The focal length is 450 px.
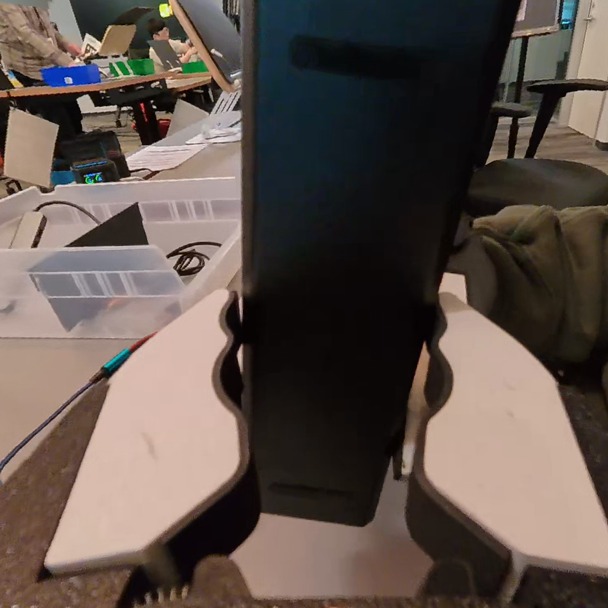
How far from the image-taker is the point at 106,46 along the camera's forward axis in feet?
11.024

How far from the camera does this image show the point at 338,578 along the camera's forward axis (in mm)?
221

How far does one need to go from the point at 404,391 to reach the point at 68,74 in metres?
3.681

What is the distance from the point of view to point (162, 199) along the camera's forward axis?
0.588 metres

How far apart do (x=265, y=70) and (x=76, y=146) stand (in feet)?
3.201

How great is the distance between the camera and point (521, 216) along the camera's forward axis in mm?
287

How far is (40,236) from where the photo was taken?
58.0 cm

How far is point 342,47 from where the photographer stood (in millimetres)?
86

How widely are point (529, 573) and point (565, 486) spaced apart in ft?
0.053

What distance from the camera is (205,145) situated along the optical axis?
126.4cm

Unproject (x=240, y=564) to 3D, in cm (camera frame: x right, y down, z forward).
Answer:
(-3.3, 14.2, 23.6)

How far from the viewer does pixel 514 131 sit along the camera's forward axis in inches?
71.31

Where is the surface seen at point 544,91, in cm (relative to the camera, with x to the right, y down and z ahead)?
(79.0, -68.4, 144.0)

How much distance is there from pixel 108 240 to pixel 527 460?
542mm

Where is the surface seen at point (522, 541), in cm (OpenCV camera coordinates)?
(3.1, 3.3, 5.8)

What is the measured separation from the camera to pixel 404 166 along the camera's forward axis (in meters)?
0.096
